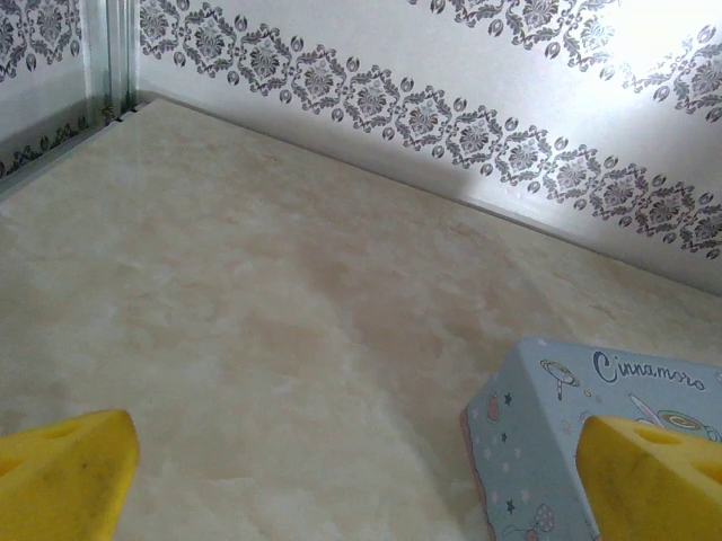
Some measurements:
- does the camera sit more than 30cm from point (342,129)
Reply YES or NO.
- YES
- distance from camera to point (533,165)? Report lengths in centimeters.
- 49.5cm
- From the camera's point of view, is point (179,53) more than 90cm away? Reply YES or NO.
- NO
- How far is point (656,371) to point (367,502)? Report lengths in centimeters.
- 18.9cm
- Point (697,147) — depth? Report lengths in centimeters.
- 46.0cm
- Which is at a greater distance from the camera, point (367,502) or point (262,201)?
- Point (262,201)
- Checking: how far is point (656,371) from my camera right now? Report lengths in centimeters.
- 26.6cm
